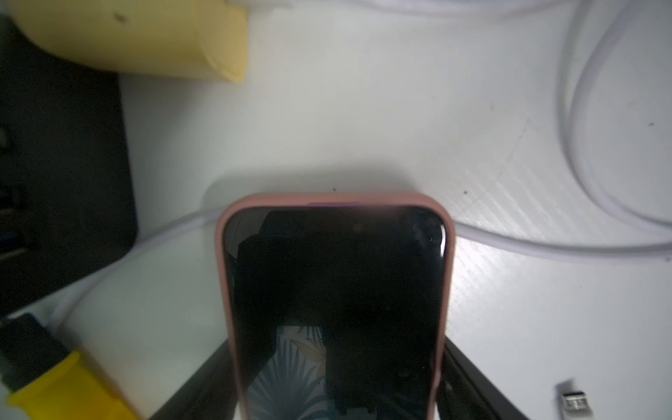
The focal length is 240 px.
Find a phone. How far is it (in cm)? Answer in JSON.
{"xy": [334, 266], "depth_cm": 7.2}
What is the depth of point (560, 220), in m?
0.083
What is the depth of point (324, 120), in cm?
7.7
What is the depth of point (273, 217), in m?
0.068
